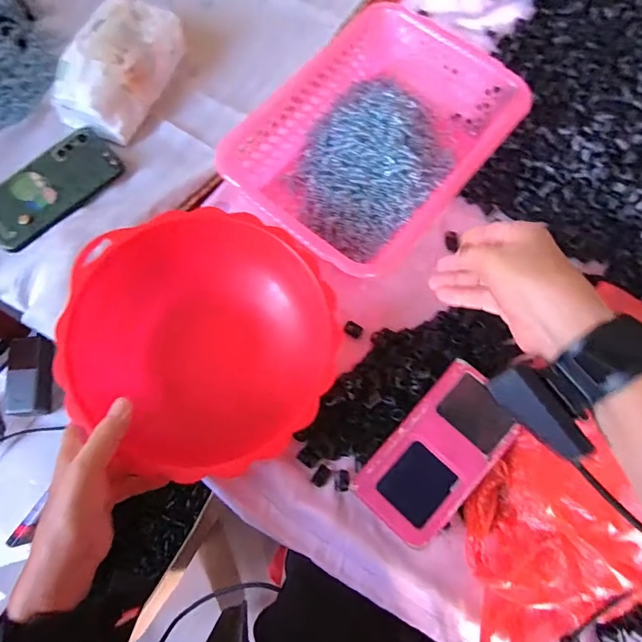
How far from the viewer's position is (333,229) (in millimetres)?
503

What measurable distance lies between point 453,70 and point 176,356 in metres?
0.459

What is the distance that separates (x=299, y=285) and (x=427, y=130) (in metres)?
0.273

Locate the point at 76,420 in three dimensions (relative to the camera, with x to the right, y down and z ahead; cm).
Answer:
(-21.0, 8.6, 36.8)

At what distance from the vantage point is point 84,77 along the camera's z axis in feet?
1.586

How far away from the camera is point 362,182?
0.503m

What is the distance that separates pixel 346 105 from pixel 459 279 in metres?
0.270

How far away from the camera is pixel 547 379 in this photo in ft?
0.967

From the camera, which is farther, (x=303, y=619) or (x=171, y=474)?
(x=303, y=619)

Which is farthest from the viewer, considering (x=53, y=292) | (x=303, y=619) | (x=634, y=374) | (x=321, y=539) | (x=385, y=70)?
(x=385, y=70)

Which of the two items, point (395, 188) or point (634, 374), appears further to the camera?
point (395, 188)

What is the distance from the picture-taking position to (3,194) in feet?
1.572

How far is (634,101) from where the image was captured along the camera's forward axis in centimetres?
51.0

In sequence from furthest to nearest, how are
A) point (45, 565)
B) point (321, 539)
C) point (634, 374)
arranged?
point (321, 539), point (45, 565), point (634, 374)

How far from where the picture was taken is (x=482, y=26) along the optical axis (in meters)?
0.635

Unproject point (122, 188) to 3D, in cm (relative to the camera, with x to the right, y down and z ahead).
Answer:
(-23.0, -15.3, 50.8)

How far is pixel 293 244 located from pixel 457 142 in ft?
0.900

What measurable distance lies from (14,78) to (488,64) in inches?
21.95

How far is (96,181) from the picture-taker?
0.503 m

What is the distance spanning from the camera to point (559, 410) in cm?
29.1

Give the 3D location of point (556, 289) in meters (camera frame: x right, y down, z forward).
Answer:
(0.148, -0.019, 0.293)

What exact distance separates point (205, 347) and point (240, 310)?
2.11 inches

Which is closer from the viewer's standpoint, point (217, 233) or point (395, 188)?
point (217, 233)
